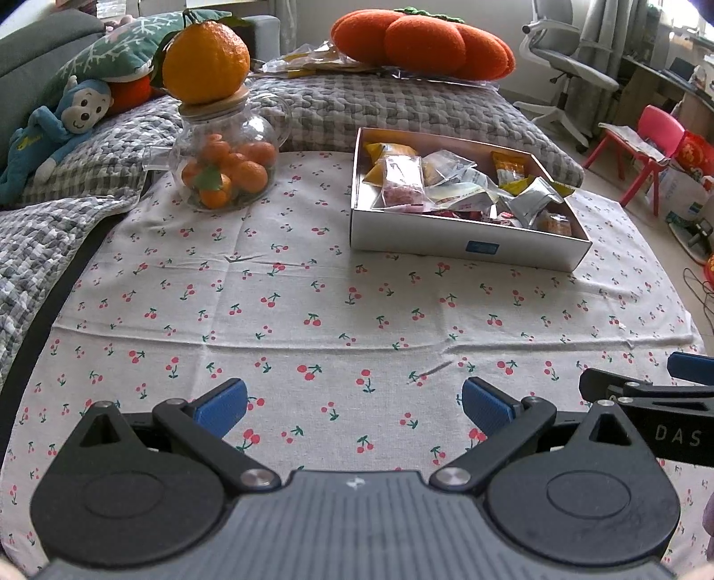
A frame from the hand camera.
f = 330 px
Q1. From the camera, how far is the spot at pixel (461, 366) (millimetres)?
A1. 235 mm.

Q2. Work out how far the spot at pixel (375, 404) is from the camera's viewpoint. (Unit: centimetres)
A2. 22.0 cm.

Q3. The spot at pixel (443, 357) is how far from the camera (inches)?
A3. 9.5 in.

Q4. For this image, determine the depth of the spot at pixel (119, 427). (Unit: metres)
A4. 0.067 m.

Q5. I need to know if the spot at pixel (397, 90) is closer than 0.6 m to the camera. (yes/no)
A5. Yes.

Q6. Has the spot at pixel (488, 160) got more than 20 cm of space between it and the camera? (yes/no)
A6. Yes.

